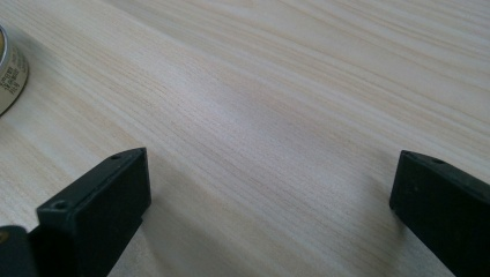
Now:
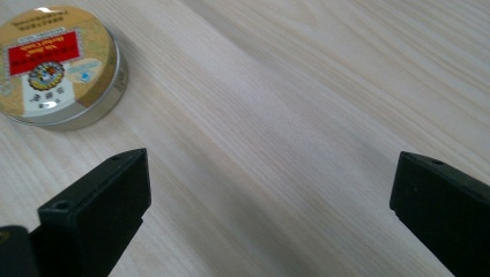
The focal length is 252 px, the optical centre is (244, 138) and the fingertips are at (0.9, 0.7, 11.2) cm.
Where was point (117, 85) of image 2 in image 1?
[6, 85]
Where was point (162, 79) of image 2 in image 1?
[73, 76]
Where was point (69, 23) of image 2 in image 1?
out of view
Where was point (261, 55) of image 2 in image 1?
[194, 40]
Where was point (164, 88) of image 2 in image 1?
[75, 85]
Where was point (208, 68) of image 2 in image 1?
[131, 59]
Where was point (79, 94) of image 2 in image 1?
out of view
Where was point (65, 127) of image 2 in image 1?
out of view
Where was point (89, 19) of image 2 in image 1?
out of view
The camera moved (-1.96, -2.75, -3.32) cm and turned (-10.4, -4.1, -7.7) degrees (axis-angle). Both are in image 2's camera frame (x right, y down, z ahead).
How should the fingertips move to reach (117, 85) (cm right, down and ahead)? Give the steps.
Match in image 1: (6, 85)
Lens distortion: small
With the camera's turn undone = (6, 85) rotated by (10.4, 4.1, 7.7) degrees = (36, 9)
Shift in x = 36 - 117 = -81 px
Pixels from centre = 36 - 244 = -208 px
Depth = (focal length * move right - pixels from centre * move ahead) / shift = (252 * (-1.96) - (-208) * (-3.32)) / (-81) = (-493.92 - 690.56) / (-81) = -1184.48 / (-81) = 14.6 cm
Right of the camera = (x - centre x) * depth / focal length = (117 - 244) * 14.6 / 252 = -7.4 cm
Down from the camera = (y - centre y) * depth / focal length = (85 - 138) * 14.6 / 252 = -3.1 cm
From the fingertips = (right, down, depth) - fingertips = (-7.4, -3.1, 14.6) - (0.9, 0.7, 11.2) = (-8.3, -3.8, 3.4) cm
Between the fingers? no
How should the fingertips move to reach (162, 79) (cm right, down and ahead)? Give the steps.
Match in image 1: (73, 76)
Lens distortion: small
With the camera's turn undone = (73, 76) rotated by (10.4, 4.1, 7.7) degrees = (100, 6)
Shift in y = 6 - 79 = -73 px
Pixels from centre = 6 - 138 = -132 px
Depth = (focal length * move down - pixels from centre * move ahead) / shift = (252 * (-2.75) - (-132) * (-3.32)) / (-73) = (-693 - 438.24) / (-73) = -1131.24 / (-73) = 15.5 cm
Right of the camera = (x - centre x) * depth / focal length = (162 - 244) * 15.5 / 252 = -5.0 cm
Down from the camera = (y - centre y) * depth / focal length = (79 - 138) * 15.5 / 252 = -3.6 cm
From the fingertips = (right, down, depth) - fingertips = (-5.0, -3.6, 15.5) - (0.9, 0.7, 11.2) = (-5.9, -4.3, 4.3) cm
Between the fingers? no
